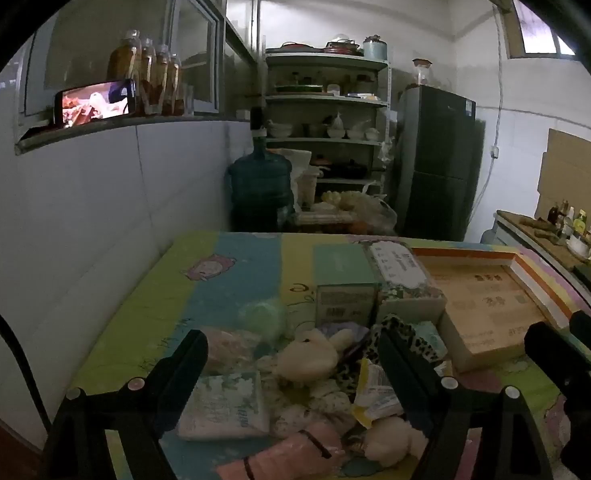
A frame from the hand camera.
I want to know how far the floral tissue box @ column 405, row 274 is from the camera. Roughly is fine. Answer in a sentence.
That's 27 cm.
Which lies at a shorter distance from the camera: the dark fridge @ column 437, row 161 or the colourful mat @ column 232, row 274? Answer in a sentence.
I'd say the colourful mat.
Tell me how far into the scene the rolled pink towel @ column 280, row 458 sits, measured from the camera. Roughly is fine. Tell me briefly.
Maybe 12 cm.
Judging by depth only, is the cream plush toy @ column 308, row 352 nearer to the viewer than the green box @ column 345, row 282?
Yes.
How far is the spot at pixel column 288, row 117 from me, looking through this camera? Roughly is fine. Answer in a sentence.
It's about 195 cm away.
